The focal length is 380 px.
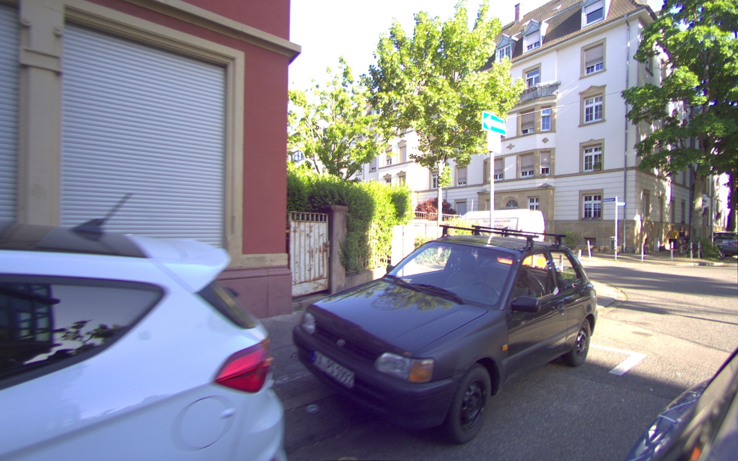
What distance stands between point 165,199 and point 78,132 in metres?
1.15

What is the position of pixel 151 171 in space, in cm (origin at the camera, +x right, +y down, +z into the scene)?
(-270, -66, 484)

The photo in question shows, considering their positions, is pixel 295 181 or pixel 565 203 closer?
pixel 295 181

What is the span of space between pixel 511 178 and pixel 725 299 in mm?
23516

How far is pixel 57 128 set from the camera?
163 inches

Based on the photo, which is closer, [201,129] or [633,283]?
[201,129]

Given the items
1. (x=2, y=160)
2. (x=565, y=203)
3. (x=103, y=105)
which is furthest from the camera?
(x=565, y=203)

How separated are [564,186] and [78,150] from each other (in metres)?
28.5

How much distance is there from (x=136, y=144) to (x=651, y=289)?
11298 millimetres

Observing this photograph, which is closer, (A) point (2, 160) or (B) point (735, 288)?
(A) point (2, 160)

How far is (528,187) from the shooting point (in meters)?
28.5

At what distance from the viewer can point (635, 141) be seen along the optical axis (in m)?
23.1

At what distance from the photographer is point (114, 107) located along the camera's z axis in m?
4.58

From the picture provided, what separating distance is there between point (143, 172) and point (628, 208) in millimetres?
26533

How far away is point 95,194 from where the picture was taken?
4.47m

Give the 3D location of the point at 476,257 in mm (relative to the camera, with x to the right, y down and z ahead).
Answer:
(1264, 348, 4309)

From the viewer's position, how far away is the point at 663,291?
9.20m

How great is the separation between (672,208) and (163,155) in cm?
3520

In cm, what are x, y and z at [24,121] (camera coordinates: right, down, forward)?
(-351, -104, 394)

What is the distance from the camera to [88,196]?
443cm

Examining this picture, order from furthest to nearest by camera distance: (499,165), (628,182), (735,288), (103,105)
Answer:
1. (499,165)
2. (628,182)
3. (735,288)
4. (103,105)

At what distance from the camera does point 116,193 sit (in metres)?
4.60

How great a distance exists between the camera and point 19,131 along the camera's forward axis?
13.0ft
